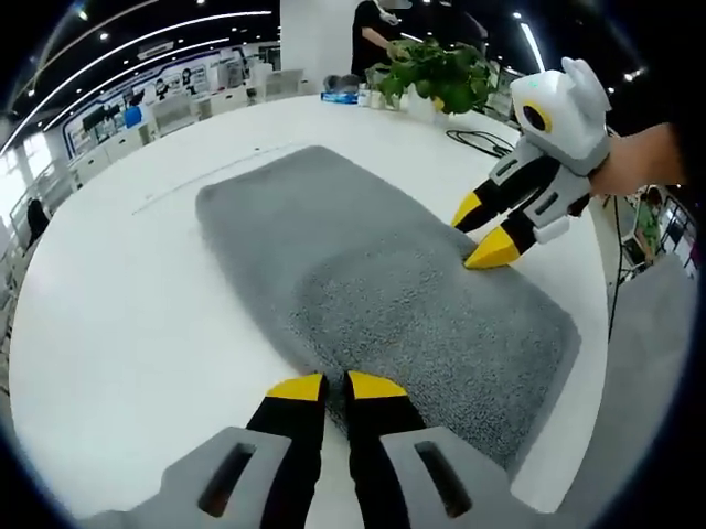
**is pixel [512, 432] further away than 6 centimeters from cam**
Yes

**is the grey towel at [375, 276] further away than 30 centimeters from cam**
No

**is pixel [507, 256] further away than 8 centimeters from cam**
Yes

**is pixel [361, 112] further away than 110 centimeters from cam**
No

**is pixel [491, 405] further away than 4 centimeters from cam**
Yes

